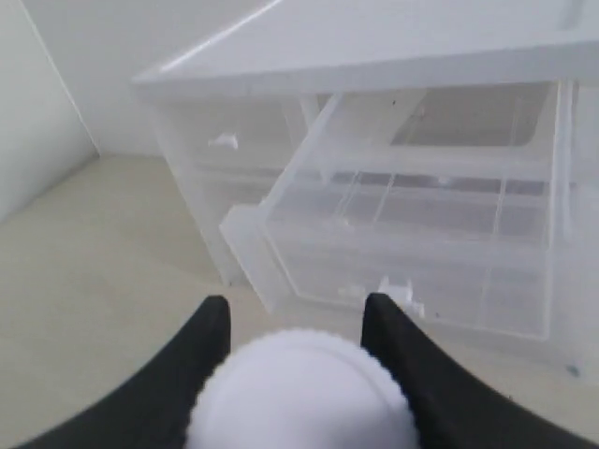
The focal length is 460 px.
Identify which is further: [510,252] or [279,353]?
[510,252]

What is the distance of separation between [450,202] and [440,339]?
5.50 inches

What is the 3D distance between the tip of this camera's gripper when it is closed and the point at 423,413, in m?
0.06

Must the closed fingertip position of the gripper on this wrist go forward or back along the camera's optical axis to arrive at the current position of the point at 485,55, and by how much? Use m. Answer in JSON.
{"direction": "forward", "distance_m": 0.124}

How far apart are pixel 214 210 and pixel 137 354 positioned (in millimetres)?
176

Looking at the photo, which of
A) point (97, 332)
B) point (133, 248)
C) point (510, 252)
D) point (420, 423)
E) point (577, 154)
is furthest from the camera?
point (133, 248)

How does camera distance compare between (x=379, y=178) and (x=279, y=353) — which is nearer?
(x=279, y=353)

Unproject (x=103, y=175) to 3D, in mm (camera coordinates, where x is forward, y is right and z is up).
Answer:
(957, -401, 61)

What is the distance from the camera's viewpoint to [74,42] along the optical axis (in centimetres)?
83.2

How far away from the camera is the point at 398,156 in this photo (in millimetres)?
329

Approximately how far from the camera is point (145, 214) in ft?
2.47

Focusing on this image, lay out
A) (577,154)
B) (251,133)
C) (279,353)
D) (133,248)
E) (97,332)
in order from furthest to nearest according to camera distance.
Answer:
(133,248)
(97,332)
(251,133)
(577,154)
(279,353)

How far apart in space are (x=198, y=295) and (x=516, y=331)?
336 mm

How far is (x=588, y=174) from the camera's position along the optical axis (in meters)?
0.27

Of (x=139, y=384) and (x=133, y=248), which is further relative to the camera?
(x=133, y=248)

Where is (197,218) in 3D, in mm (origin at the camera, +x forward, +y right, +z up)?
(485, -106, -14)

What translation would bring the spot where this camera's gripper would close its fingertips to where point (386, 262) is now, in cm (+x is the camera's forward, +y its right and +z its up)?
(26.2, 7.3, -1.6)

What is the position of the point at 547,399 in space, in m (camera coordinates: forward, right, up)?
(0.329, 0.176, -0.138)

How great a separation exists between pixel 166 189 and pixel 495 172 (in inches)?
24.84

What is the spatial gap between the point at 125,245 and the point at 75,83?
0.41m

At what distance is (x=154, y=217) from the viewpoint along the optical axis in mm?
737

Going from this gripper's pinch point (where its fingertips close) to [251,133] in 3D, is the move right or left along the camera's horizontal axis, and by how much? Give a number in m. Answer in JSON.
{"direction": "left", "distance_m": 0.037}

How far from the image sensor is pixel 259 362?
0.274ft

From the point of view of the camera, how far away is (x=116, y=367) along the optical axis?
1.580 ft

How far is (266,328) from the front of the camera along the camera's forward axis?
97 millimetres

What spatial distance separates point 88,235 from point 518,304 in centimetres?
64.6

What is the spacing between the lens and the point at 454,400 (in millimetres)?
67
